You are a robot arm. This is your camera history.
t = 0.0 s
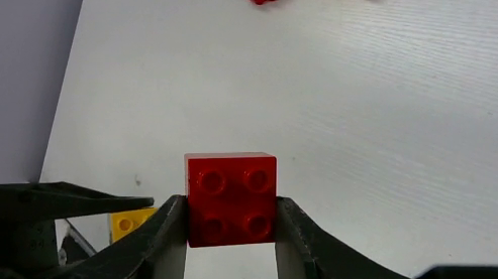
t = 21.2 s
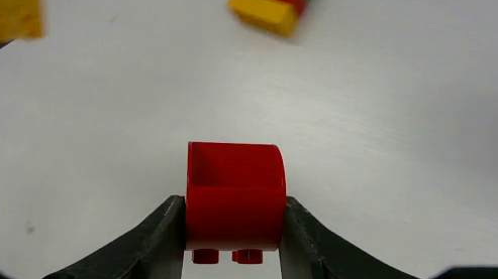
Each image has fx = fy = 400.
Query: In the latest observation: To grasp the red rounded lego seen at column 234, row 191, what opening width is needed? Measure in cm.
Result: 3.3 cm, roughly.
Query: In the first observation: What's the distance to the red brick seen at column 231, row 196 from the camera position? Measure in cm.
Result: It's roughly 13.9 cm from the lens.
